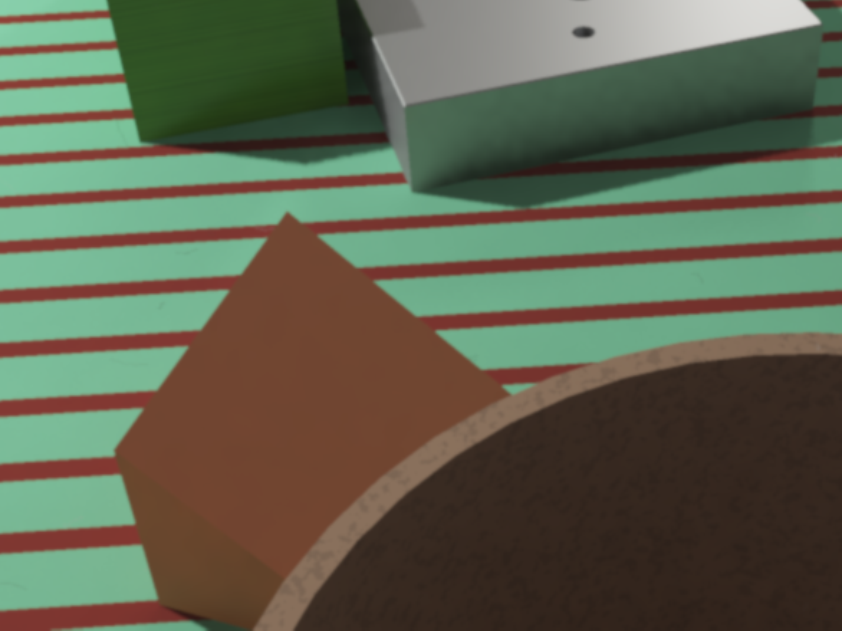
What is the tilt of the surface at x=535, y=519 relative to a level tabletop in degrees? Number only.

87

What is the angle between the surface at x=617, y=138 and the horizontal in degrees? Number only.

90

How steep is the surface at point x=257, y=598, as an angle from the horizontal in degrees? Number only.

90

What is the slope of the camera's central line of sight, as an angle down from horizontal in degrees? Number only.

42

